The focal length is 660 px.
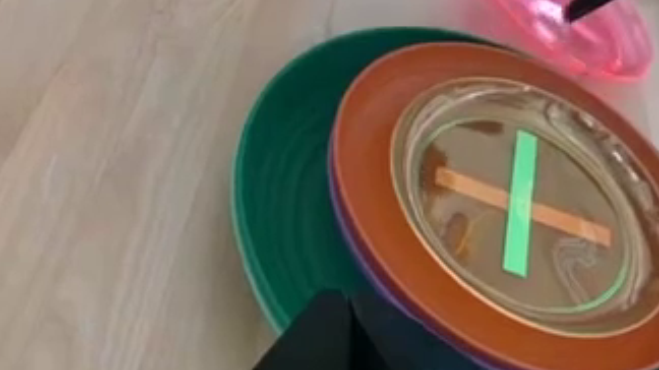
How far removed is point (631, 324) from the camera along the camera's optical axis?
0.309 m

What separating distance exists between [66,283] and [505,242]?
214 mm

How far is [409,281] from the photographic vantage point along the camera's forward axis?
0.923ft

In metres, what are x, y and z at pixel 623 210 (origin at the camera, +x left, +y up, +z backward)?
(-0.156, -0.014, -0.365)

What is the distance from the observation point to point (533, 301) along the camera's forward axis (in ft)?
1.041

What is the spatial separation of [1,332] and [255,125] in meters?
0.145

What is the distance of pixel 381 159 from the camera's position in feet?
1.069

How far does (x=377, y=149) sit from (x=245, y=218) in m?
0.083

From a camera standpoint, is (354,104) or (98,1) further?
(98,1)

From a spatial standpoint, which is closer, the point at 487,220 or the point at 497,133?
the point at 487,220

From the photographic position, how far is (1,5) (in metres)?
0.361

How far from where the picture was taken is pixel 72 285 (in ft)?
0.942

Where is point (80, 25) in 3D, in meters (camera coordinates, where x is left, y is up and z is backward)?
(0.143, 0.092, -0.370)

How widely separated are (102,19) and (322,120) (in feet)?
0.487

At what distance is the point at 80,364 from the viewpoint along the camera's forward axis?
270 millimetres

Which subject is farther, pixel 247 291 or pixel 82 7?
pixel 82 7

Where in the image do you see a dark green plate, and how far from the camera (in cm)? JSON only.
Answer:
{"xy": [277, 218], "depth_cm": 29.3}

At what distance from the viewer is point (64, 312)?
0.280 metres
